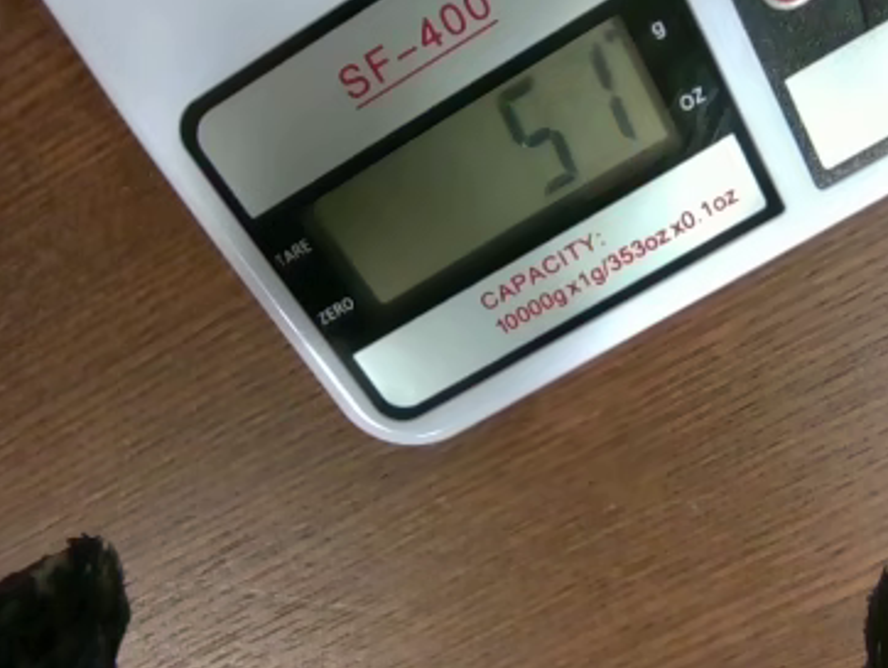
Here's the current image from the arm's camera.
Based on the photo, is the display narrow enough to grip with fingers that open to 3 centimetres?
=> yep
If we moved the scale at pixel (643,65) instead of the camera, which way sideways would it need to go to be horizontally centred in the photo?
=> left
